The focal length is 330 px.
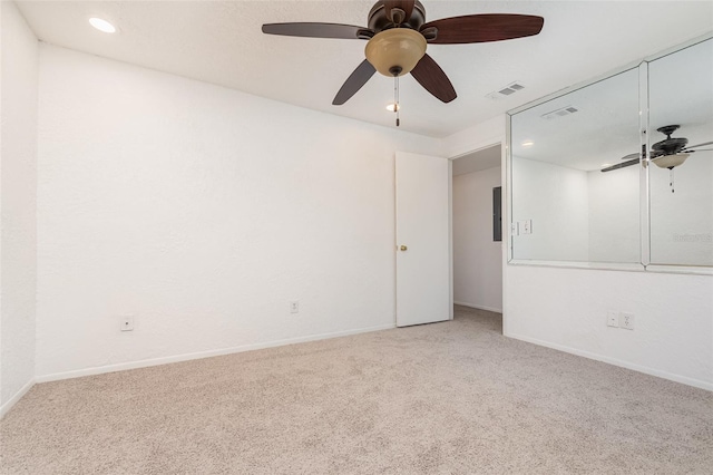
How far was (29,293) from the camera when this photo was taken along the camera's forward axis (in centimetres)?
217

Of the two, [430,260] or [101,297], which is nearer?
[101,297]

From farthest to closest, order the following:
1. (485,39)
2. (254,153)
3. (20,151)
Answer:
(254,153), (20,151), (485,39)

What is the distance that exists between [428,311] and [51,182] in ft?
12.1

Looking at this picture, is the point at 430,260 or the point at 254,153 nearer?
the point at 254,153

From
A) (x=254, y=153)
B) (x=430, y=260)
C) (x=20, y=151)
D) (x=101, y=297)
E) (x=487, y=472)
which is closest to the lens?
(x=487, y=472)

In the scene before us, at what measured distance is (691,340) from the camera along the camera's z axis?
7.45 ft

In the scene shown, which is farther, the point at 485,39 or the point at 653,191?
the point at 653,191

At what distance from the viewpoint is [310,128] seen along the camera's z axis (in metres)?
3.38

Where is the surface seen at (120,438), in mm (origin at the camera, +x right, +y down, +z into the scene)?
(-1155, 986, 1619)

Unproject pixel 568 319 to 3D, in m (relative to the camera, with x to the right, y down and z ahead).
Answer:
(1.92, 0.74, 2.98)

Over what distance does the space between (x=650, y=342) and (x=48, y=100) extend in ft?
15.4

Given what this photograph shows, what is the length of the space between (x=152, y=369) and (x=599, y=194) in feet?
12.9

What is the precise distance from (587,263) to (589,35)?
1801 millimetres

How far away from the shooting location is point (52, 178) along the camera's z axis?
2.33 metres

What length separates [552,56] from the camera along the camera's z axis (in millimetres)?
2439

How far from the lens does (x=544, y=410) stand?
1.89m

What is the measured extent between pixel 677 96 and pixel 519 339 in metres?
2.36

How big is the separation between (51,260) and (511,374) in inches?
134

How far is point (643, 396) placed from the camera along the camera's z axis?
2.09 meters

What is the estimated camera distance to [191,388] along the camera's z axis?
2.19 meters

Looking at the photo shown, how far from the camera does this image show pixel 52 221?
7.61 feet

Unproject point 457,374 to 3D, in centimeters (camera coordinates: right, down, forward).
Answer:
(74, 100, 242)
